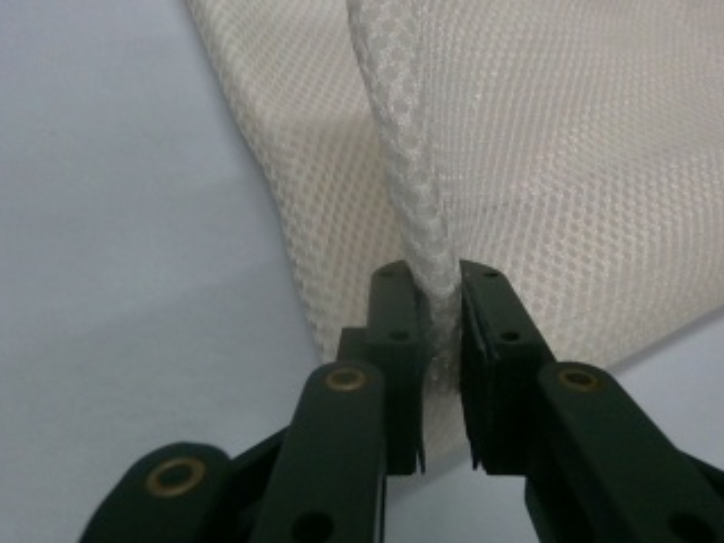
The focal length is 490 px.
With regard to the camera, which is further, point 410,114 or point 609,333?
point 609,333

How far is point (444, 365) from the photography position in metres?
0.10

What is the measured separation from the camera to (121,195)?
14.2 cm

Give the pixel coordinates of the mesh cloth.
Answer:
(634, 148)

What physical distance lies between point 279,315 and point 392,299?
5.5 cm

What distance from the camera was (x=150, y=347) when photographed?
12.7 centimetres

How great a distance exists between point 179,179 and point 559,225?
0.12m

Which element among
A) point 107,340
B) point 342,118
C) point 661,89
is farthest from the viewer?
point 661,89

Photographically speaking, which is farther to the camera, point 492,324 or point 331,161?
point 331,161

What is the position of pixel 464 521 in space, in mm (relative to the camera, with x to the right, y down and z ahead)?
(27, 66, 129)

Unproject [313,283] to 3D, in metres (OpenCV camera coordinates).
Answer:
(-0.012, 0.003, 0.126)

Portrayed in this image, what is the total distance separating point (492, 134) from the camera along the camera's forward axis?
0.17 m

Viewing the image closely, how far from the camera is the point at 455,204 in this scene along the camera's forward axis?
15.1 centimetres

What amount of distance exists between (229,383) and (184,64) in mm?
108

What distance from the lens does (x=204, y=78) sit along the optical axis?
0.547ft

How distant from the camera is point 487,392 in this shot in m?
0.07

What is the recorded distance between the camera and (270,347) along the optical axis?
0.14m

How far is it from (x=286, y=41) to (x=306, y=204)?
67 mm
